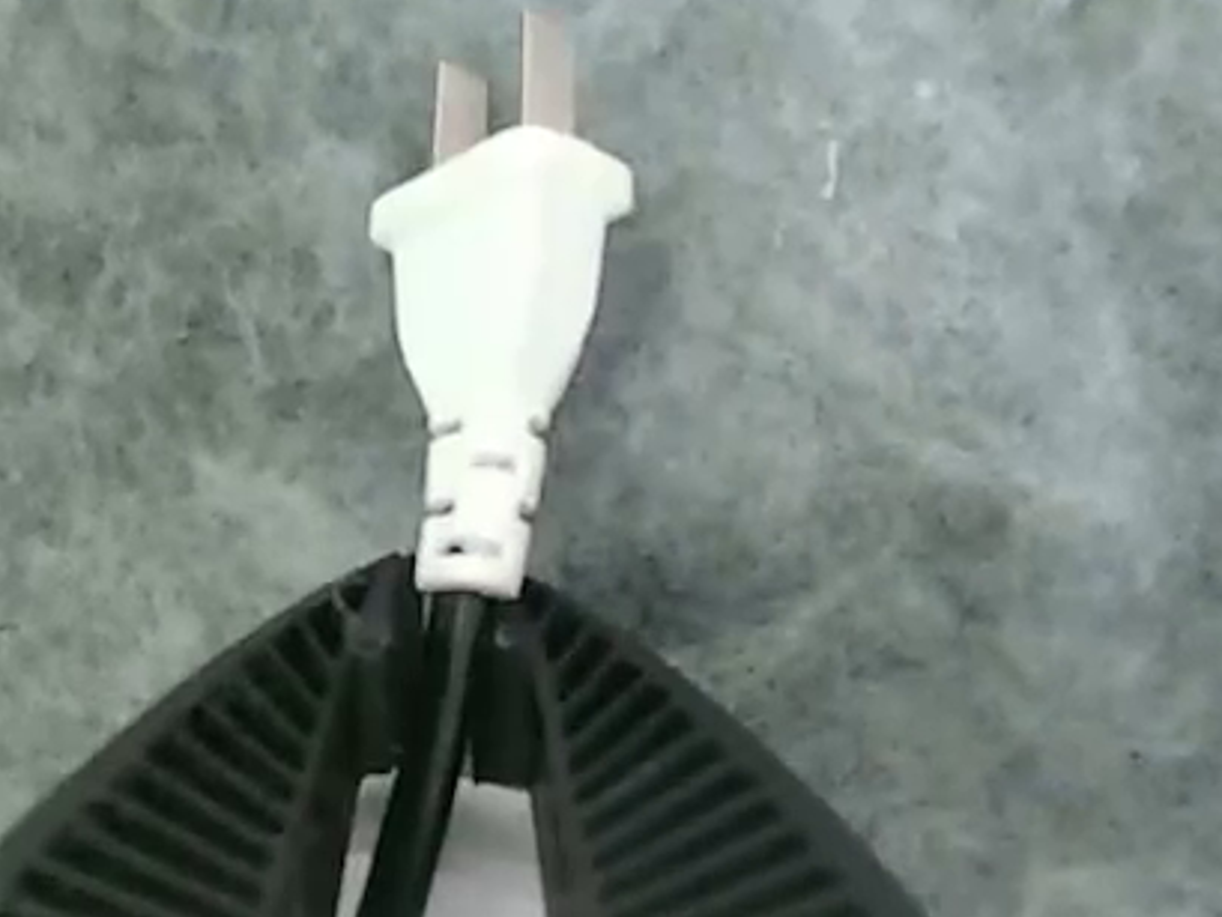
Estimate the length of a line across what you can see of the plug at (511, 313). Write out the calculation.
Actual size ≈ 1.9 cm
Edge pixels: (396, 279), (588, 336)
Size in the image = √((588 − 396)² + (336 − 279)²) = 200 px
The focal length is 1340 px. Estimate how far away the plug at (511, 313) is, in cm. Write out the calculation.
Distance = focal length × actual size / size in the image = 1340 × 1.9 / 200 = 12.7 cm
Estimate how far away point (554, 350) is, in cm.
12.0
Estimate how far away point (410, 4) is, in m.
0.14
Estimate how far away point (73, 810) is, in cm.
9.3
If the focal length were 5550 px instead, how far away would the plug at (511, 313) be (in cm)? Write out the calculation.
Distance = focal length × actual size / size in the image = 5550 × 1.9 / 200 = 52.7 cm
